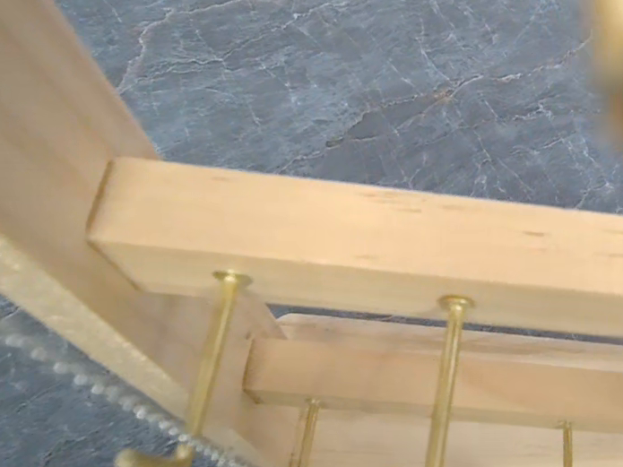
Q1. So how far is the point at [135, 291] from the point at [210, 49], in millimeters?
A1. 278mm.

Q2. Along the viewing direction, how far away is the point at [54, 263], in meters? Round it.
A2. 0.10m.

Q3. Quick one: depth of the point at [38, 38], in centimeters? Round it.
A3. 11cm.

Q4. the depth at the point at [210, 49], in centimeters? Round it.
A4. 38cm.

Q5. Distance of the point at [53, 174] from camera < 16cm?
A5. Yes.

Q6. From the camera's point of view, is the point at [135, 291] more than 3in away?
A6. Yes.

